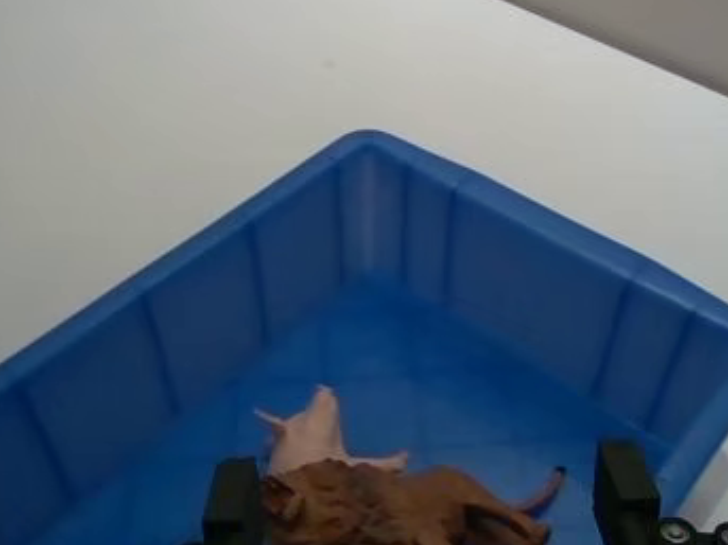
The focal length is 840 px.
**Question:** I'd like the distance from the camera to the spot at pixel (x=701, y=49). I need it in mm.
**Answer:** 479 mm.

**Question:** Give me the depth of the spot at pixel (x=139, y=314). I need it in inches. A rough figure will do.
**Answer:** 11 in.

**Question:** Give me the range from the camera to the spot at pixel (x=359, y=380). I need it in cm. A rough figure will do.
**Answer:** 33 cm.

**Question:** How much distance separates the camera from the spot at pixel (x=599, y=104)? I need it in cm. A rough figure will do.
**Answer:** 47 cm.

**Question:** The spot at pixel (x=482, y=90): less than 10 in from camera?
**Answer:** No.

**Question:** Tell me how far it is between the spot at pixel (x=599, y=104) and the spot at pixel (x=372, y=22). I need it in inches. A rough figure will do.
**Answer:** 6 in.

